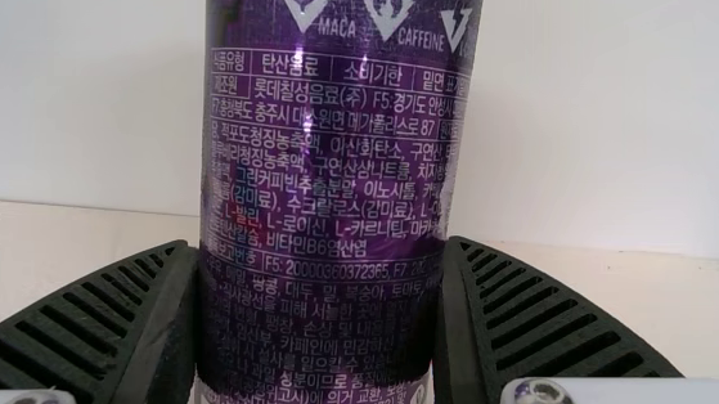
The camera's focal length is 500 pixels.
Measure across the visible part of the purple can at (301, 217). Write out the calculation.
True size ≈ 5.0 cm
Opposite edges: (201, 215), (446, 221)
Apparent size = √((446 - 201)² + (221 - 215)²) = 245 px
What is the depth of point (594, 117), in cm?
21.9
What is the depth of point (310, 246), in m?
0.09
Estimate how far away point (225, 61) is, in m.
0.09
